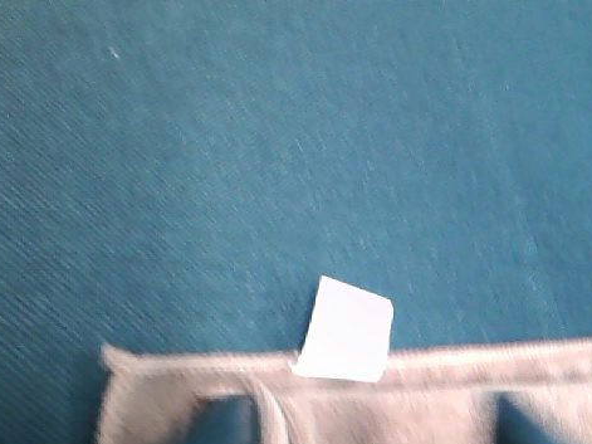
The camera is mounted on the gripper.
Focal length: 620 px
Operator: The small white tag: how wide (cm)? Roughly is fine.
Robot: 3 cm.
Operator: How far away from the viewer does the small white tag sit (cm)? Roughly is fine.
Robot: 21 cm.
